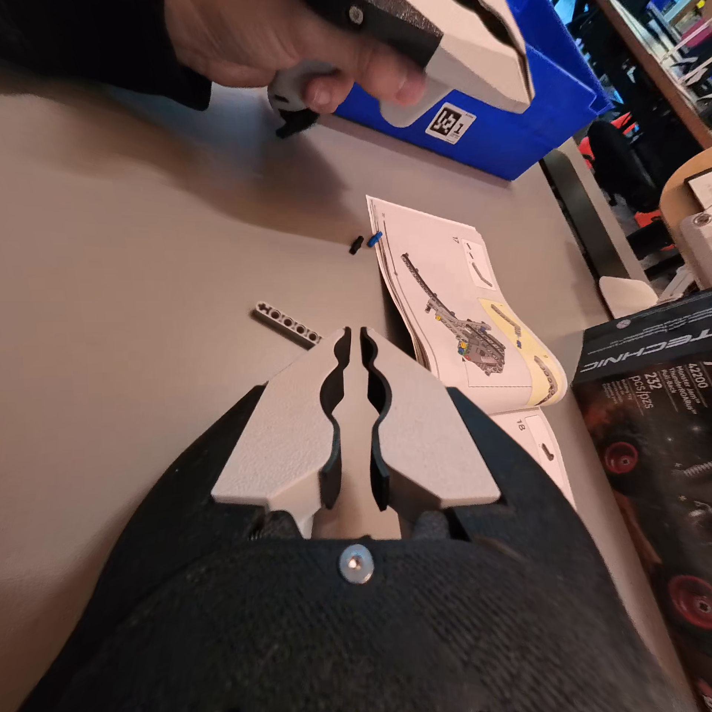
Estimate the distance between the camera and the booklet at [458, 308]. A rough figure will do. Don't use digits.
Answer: twenty-three centimetres
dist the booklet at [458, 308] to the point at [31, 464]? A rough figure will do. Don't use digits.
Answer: twenty-five centimetres
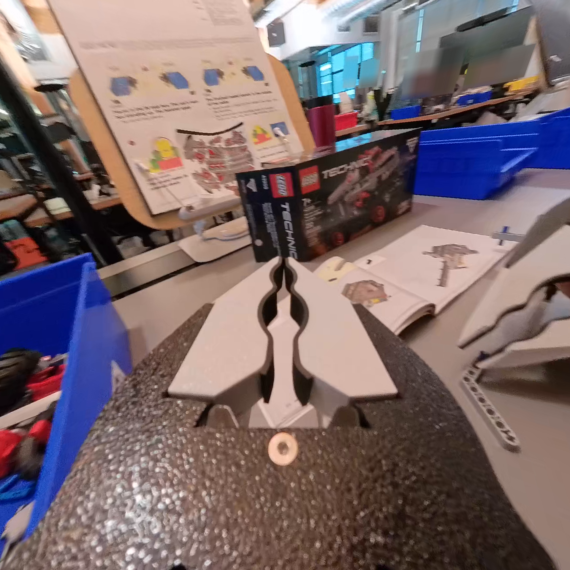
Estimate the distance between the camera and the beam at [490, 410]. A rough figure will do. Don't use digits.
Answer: sixteen centimetres
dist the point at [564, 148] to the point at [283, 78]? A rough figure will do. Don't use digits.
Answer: sixty-two centimetres
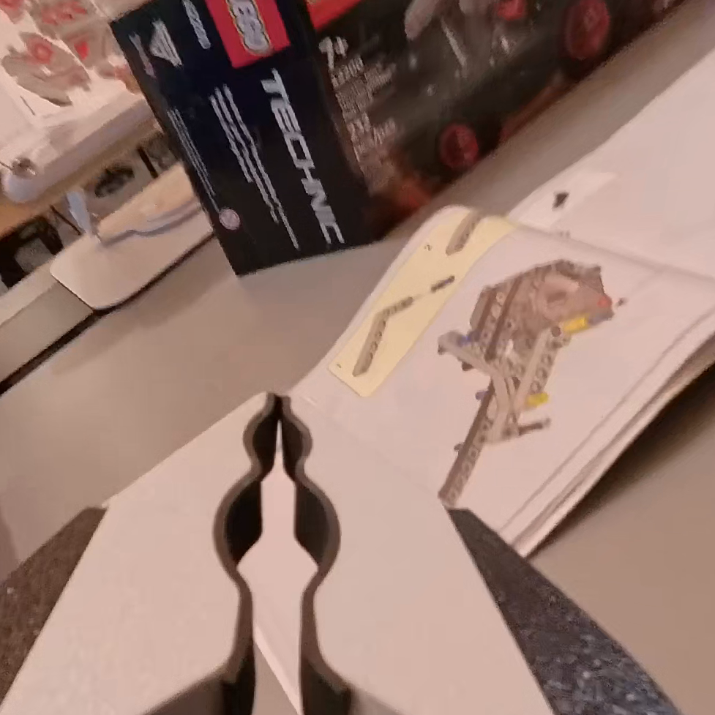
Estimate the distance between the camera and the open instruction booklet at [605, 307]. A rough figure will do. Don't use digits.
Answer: twenty centimetres
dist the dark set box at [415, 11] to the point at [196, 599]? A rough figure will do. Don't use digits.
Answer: thirty centimetres
